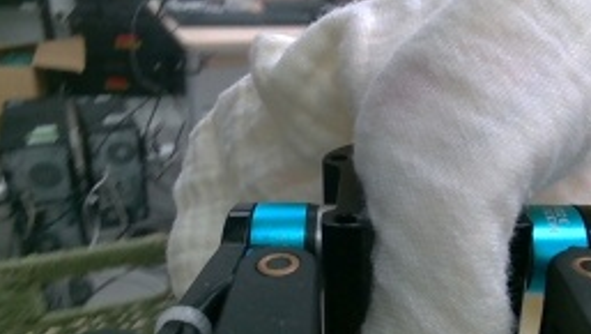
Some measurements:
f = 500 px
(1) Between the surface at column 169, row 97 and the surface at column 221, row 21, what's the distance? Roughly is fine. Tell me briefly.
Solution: Just about 1.2 m.
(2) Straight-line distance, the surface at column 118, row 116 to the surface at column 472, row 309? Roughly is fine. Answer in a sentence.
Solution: My estimate is 1.7 m.
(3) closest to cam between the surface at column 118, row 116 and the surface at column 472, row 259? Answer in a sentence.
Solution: The closer one is the surface at column 472, row 259.
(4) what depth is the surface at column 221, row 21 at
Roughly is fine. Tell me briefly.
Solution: Estimated at 1.6 m.
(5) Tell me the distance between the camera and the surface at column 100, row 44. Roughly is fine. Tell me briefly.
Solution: Estimated at 2.6 m.
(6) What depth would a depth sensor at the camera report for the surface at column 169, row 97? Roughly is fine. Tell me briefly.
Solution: Roughly 2.7 m from the viewpoint.
